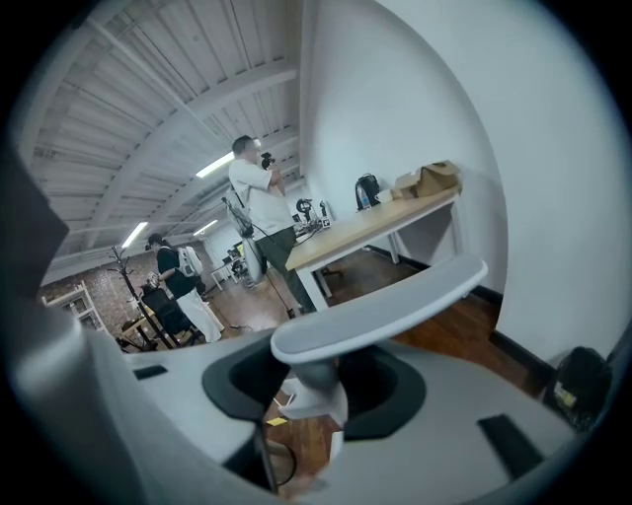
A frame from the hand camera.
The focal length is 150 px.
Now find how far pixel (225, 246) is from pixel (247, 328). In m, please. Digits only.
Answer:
4.32
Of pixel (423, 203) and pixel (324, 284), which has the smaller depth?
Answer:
pixel (423, 203)
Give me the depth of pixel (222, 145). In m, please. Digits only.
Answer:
2.37
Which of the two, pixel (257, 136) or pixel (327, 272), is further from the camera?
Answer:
pixel (257, 136)
